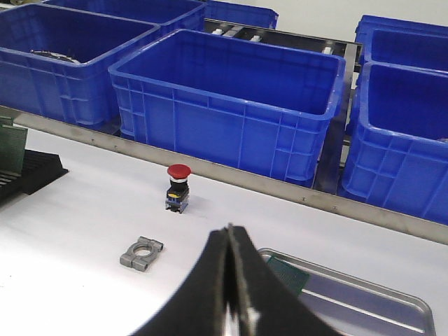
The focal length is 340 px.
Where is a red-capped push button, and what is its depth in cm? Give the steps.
Location: (179, 171)
Endpoints: (167, 171), (191, 171)
Span in pixels = 191 − 167 = 24 px
Real span ≈ 3.8 cm
Depth = focal length × real span / span in pixels = 340 × 3.8 / 24 = 53.8 cm
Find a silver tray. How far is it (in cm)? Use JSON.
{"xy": [358, 307], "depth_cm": 45.1}
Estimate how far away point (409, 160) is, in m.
0.545
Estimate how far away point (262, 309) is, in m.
0.069
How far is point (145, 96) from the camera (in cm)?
65.4
